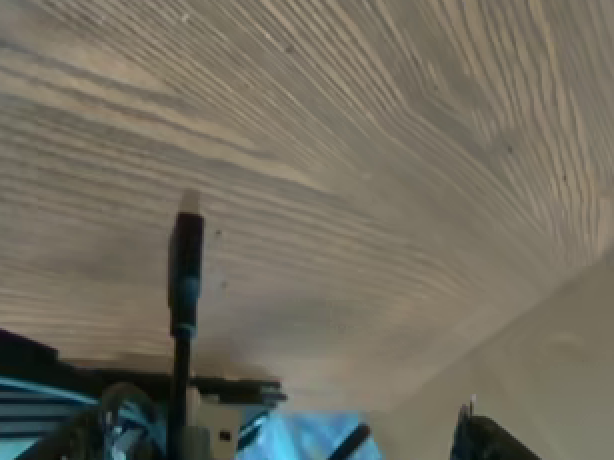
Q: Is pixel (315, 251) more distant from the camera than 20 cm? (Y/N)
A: Y
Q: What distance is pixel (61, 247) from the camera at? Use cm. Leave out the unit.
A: 32.8
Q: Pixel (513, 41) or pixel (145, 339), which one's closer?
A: pixel (513, 41)
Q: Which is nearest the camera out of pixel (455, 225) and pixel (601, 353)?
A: pixel (455, 225)
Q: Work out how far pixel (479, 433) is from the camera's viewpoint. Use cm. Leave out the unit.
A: 8.7
